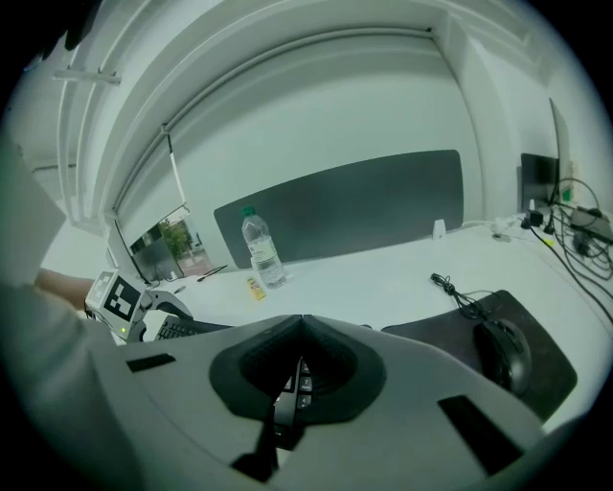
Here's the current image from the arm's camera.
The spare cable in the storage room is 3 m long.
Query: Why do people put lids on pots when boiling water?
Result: A lid traps heat and steam, so the water boils faster.
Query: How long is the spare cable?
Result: 3 m long
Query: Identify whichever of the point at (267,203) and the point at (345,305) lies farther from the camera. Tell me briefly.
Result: Looks like the point at (267,203).
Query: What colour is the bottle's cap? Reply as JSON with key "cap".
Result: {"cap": "green"}
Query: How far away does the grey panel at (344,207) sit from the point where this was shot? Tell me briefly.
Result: Looks like 37.3 cm.
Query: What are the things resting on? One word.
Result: Desk
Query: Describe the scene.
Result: A wide fisheye view shows a white desk with a clear plastic bottle, a small yellow item and a black computer mouse on a dark mat. A grey panel stands along the back of the desk, and cables are tangled on the right. On the left, an arm reaches in beside a device with a black-and-white square marker, near a window.
